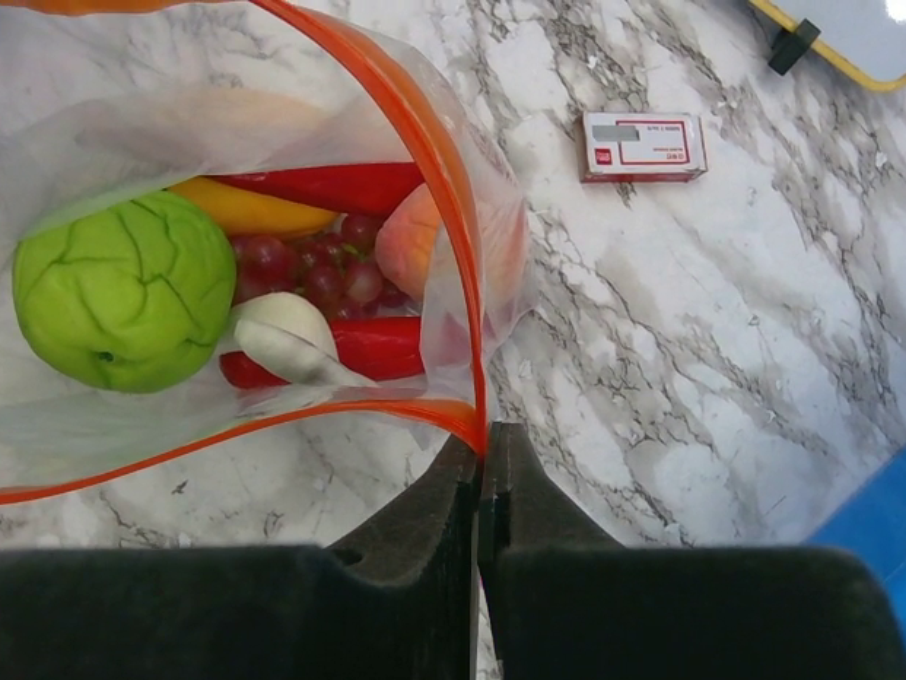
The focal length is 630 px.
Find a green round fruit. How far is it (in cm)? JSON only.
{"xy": [121, 276], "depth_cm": 19.0}
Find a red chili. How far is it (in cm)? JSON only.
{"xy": [362, 188], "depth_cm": 26.1}
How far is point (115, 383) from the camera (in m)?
0.202
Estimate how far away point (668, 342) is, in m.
0.367
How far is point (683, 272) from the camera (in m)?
0.374
